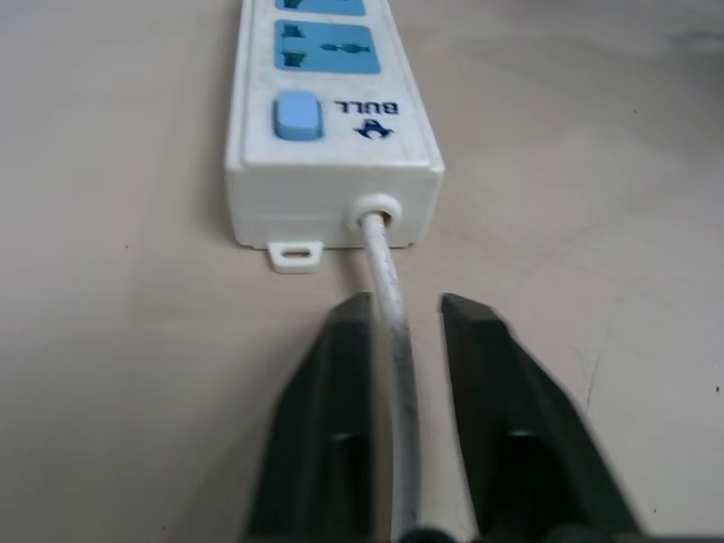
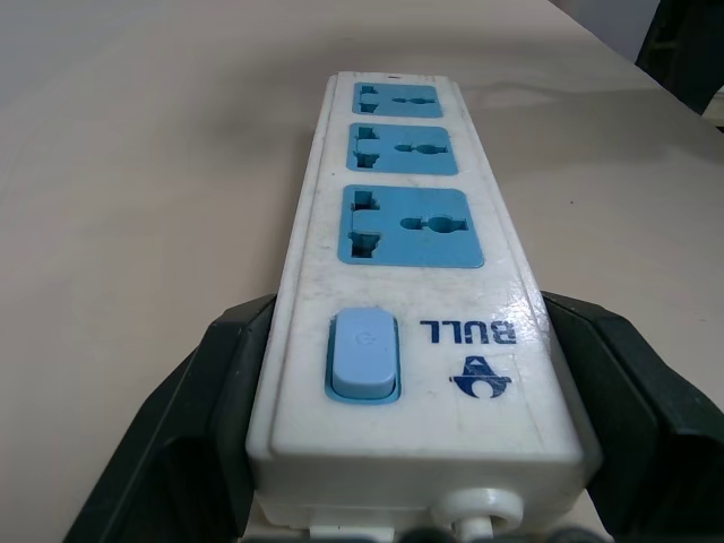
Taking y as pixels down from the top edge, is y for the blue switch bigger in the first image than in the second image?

no

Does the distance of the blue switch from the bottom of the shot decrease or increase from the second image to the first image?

increase

